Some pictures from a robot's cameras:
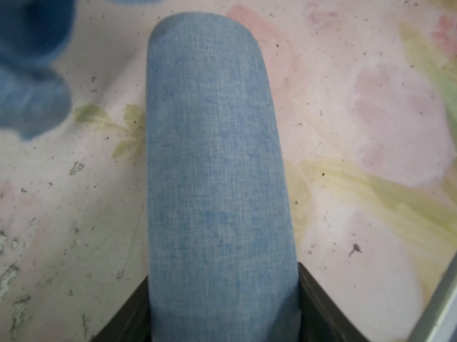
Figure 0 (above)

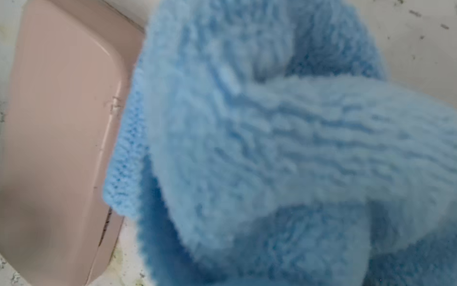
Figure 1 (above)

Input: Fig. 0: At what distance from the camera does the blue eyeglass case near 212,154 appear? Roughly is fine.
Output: 3 in
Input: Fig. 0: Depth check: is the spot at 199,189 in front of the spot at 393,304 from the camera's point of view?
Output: yes
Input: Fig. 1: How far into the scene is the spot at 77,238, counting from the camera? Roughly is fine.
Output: 8 in
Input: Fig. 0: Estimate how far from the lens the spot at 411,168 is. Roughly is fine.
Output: 5 in
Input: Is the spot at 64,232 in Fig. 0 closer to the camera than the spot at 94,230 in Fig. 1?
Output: yes
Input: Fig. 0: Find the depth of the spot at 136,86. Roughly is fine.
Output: 5 in
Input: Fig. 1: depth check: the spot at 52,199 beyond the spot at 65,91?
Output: yes
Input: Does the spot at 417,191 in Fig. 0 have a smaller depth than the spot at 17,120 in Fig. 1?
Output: yes
